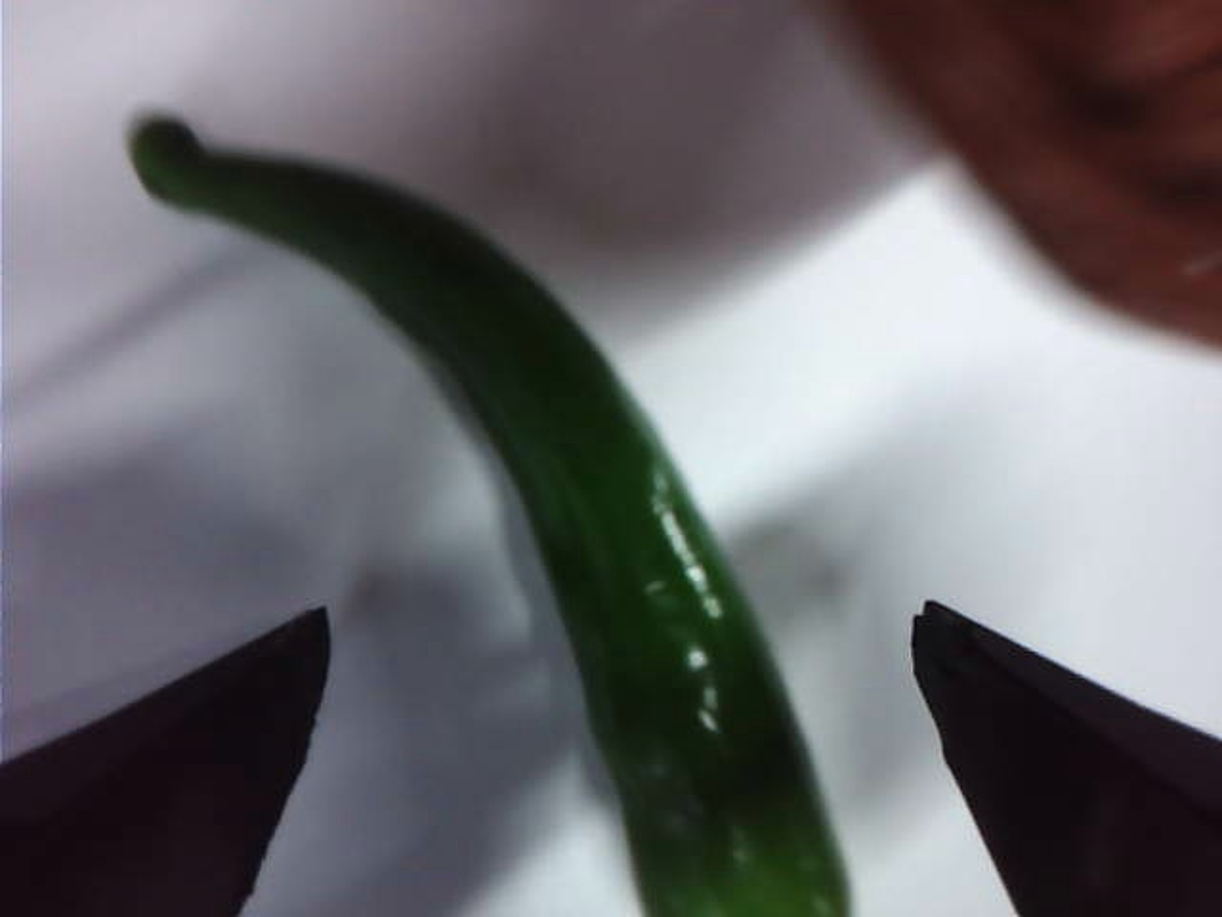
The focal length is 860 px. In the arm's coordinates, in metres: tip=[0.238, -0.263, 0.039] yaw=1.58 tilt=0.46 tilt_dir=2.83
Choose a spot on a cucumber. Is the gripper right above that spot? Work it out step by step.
Cucumber: at (611, 554)
Where the gripper would land: (625, 635)
Gap right in the picture: about -0.004 m
Gap up in the picture: about 0.012 m
Picture right, in the arm's axes = (cos(yaw), sin(yaw)) = (cos(1.58), sin(1.58)) = (-0.009, 1.000)
Picture up, in the arm's axes = (-sin(yaw), cos(yaw)) = (-1.000, -0.009)
Move = gap right * picture right + gap up * picture up = -0.004 * (-0.009, 1.000) + 0.012 * (-1.000, -0.009) = (-0.012, -0.004) m
Goal = tip + move = (0.238, -0.263) + (-0.012, -0.004) = (0.226, -0.267) m
Length of the move = sqrt((-0.012)^2 + (-0.004)^2) = 0.013 m
Lined up (within 0.02 m)? 0.013 < 0.02, so yes
